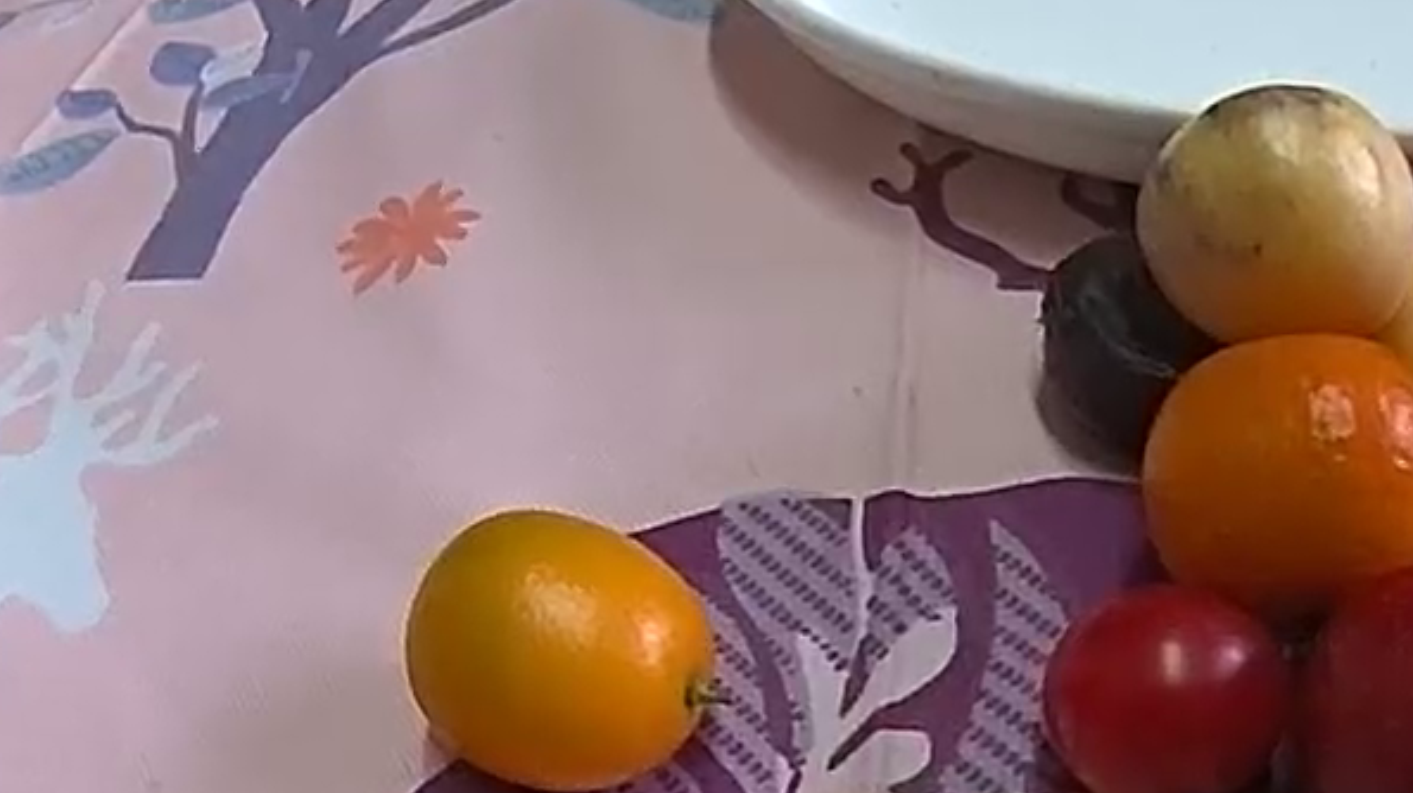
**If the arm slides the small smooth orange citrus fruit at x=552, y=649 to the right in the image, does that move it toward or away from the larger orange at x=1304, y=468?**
Toward

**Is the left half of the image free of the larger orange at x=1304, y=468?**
Yes

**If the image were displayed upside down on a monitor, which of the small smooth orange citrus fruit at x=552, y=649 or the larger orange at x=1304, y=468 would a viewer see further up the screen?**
The small smooth orange citrus fruit

